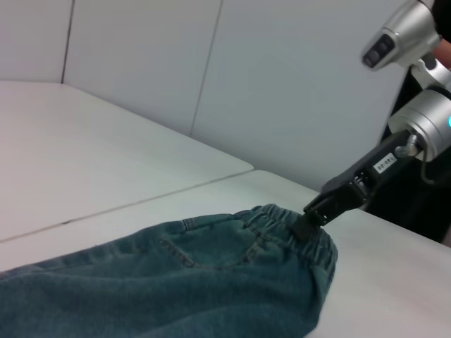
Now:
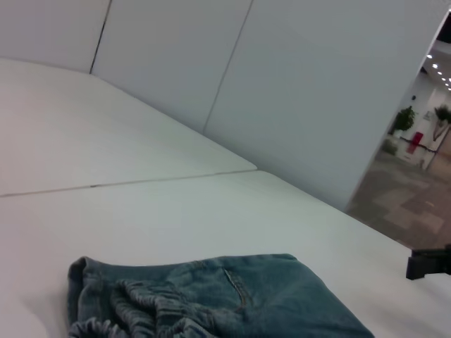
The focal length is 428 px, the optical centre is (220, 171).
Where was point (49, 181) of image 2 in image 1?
[10, 225]
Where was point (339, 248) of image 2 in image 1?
[358, 253]
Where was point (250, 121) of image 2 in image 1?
[240, 117]
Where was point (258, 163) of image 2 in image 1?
[253, 162]
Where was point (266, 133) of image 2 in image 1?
[258, 128]
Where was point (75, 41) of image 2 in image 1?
[39, 52]
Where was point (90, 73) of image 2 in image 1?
[61, 83]
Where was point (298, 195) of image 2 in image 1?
[302, 193]
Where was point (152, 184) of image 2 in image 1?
[137, 207]
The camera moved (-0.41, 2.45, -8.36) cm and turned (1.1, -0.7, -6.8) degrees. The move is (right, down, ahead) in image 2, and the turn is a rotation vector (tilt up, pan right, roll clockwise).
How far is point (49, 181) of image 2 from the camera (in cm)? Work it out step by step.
Same point in image 1: (10, 225)
Lens distortion: small
Corrected for the turn = (10, 225) rotated by (-1.1, 0.7, 6.8) degrees = (11, 208)
Parallax in x = 11 - 49 = -38 px
Pixels from centre = 11 - 220 = -209 px
Depth = (focal length × move right - pixels from centre × move ahead) / parallax = (428 × (-0.41) - (-209) × (-8.36)) / (-38) = (-175.48 - 1747.24) / (-38) = -1922.72 / (-38) = 50.6 cm
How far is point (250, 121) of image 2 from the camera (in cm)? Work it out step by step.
Same point in image 1: (240, 117)
Lens distortion: small
Corrected for the turn = (240, 117) rotated by (-1.1, 0.7, 6.8) degrees = (251, 128)
Parallax in y = 128 - 121 = 7 px, too small to triangulate
Depth ≈ 99.0 cm
